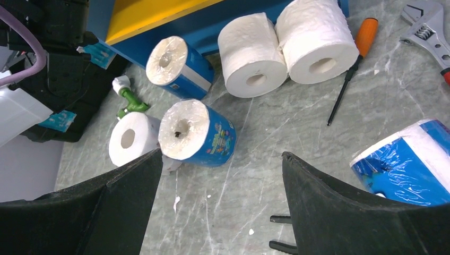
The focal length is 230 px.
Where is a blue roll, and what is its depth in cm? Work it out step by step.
Pixel: (179, 69)
Edge pixels: (151, 52), (211, 83)
Size in pixels = √((211 − 151)² + (83 − 52)²) = 68 px
Actual size ≈ 14.3 cm
Depth = focal length × actual size ÷ size in pixels = 230 × 14.3 ÷ 68 = 48.4 cm
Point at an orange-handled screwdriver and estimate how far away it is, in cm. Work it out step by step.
Pixel: (369, 26)
Edge pixels: (330, 124), (373, 18)
Size in pixels = √((373 − 330)² + (124 − 18)²) = 114 px
Actual size ≈ 18.2 cm
Depth = focal length × actual size ÷ size in pixels = 230 × 18.2 ÷ 114 = 36.7 cm
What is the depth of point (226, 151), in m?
0.433
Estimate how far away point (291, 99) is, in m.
0.424
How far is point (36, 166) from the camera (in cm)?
74.1
